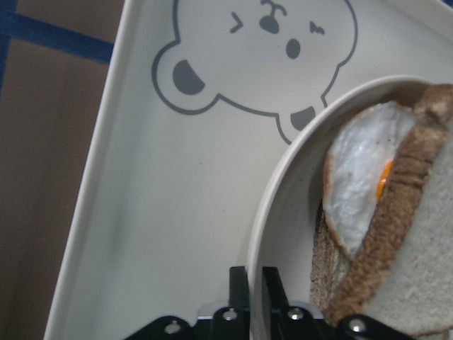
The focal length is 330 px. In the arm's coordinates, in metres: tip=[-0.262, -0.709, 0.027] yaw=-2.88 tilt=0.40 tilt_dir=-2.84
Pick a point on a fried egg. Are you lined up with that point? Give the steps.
Fried egg: at (360, 171)
Where the gripper would land: (233, 270)
Error right in the image ≈ 0.046 m
Error up in the image ≈ 0.057 m
Image right, in the arm's axes = (cos(yaw), sin(yaw)) = (cos(-2.88), sin(-2.88)) = (-0.966, -0.259)
Image up, in the arm's axes = (-sin(yaw), cos(yaw)) = (0.259, -0.966)
Move = error right × image right + error up × image up = 0.046 × (-0.966, -0.259) + 0.057 × (0.259, -0.966) = (-0.030, -0.067) m
Target = tip + move = (-0.262, -0.709) + (-0.030, -0.067) = (-0.292, -0.776) m
Length of the move = √((-0.030)² + (-0.067)²) = 0.073 m
Lined up (within 0.02 m)? 0.073 ≥ 0.02, so no
